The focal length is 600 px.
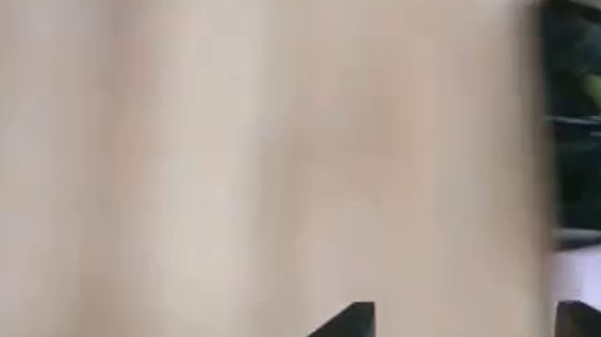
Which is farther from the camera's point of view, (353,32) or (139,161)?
(353,32)

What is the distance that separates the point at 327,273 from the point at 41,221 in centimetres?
8.0

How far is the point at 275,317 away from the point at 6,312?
6.8 cm

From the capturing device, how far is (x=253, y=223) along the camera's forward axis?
7.30 inches

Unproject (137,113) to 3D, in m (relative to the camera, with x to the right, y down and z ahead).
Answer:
(-0.045, -0.015, 0.181)

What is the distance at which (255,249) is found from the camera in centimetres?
18.4

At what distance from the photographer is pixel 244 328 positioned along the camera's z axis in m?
0.18

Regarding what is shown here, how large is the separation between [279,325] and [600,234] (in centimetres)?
14.4

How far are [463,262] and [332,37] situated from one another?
0.09 metres

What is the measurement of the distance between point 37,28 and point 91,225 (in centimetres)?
5.4

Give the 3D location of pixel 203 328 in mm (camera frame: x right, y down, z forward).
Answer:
(-27, 46, 174)

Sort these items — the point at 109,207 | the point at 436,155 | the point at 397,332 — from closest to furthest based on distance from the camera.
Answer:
the point at 109,207 < the point at 397,332 < the point at 436,155

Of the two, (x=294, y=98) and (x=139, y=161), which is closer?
(x=139, y=161)

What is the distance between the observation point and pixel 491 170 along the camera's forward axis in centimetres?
22.3

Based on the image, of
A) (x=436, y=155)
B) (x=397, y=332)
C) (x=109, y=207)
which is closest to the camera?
(x=109, y=207)

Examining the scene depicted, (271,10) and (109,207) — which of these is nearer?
(109,207)

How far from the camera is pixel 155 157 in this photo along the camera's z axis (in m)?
0.18

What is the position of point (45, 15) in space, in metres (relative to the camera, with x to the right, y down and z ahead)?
(-0.067, -0.040, 0.178)

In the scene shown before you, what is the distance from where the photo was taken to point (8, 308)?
0.521 ft

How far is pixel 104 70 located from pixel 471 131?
12.6 cm

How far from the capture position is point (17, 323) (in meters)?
0.16

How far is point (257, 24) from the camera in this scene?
0.20 meters

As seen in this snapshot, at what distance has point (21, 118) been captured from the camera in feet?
0.56
